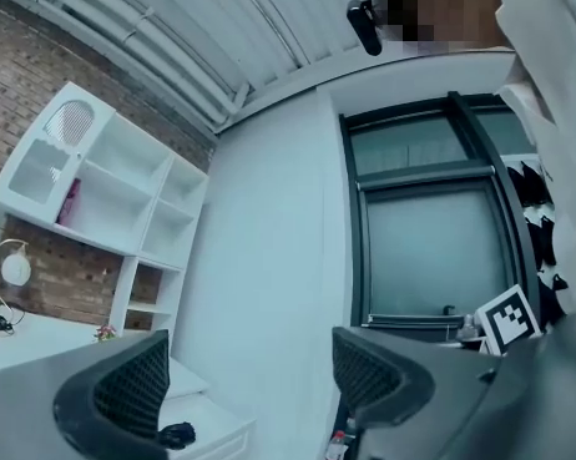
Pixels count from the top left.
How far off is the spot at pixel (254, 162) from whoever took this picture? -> ~128.9 centimeters
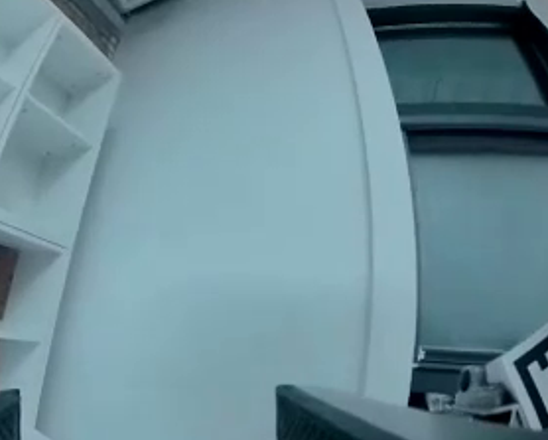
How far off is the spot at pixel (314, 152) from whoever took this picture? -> ~82.2 centimeters
